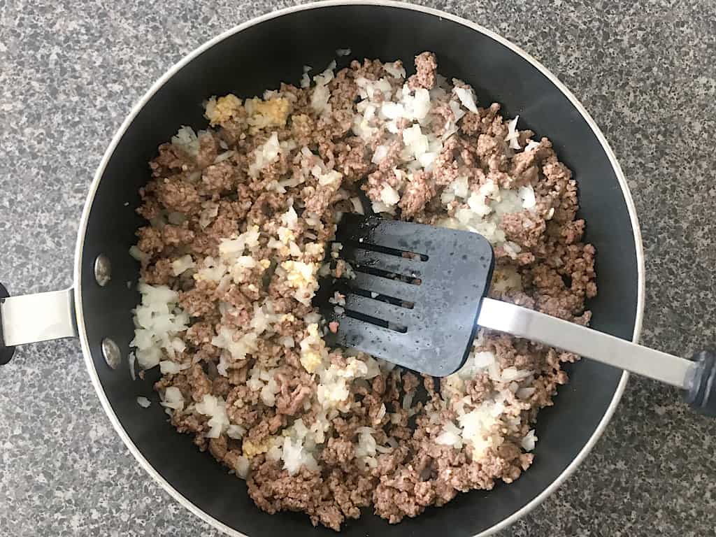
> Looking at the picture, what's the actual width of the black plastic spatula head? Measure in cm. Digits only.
7.8
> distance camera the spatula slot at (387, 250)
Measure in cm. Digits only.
61.6
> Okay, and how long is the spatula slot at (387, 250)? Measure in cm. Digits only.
4.9
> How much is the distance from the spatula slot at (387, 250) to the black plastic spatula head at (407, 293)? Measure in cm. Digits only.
3.0
